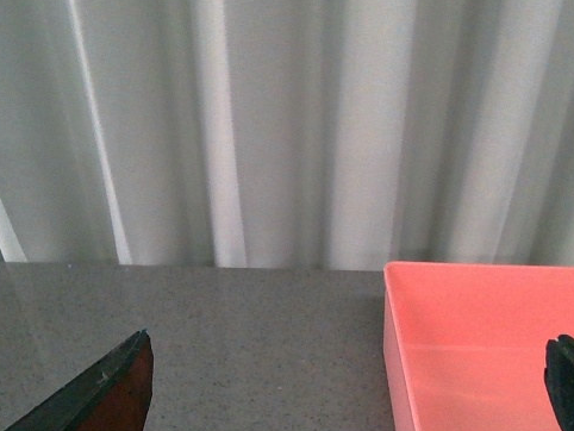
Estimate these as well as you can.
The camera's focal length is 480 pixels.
What is the depth value of the spot at (x=415, y=161)? Answer in cm. 60.2 centimetres
Next, the distance between the spot at (x=128, y=406) and the spot at (x=52, y=163). Answer in cm. 62.8 centimetres
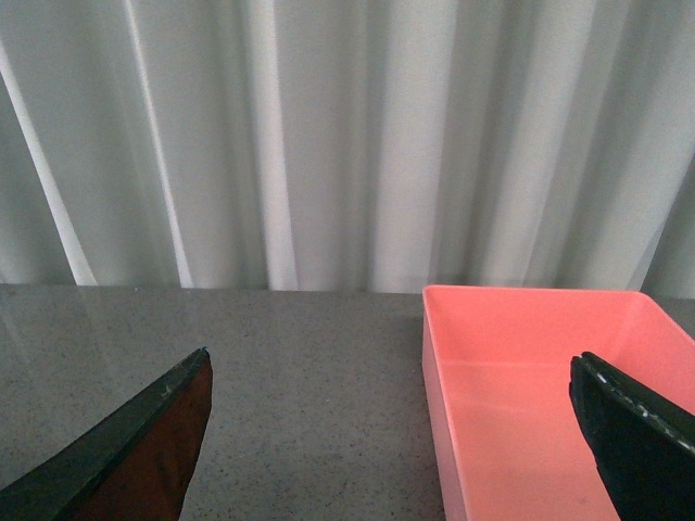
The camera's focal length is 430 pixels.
What is the depth value of the spot at (x=498, y=290)? Answer in cm. 47.2 centimetres
Next, the distance between the spot at (x=324, y=271) and the spot at (x=277, y=20). Answer in cm. 34.1 centimetres
